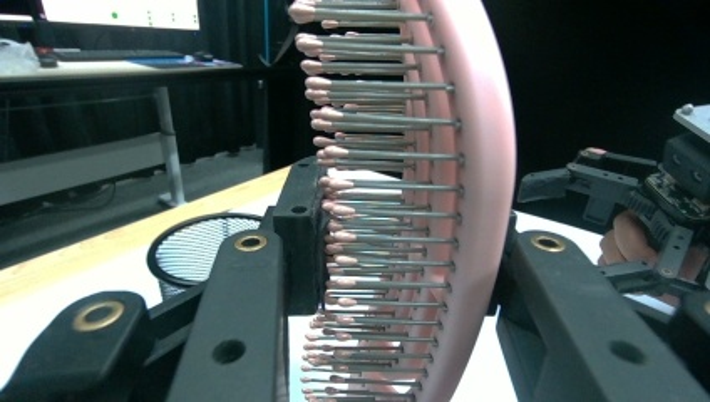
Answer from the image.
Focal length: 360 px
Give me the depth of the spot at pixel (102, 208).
It's roughly 178.6 cm from the lens.
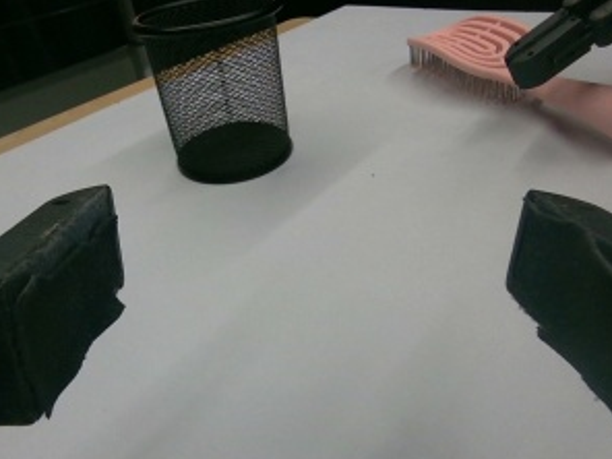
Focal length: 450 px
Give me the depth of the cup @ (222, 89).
It's roughly 25.7 cm from the lens.
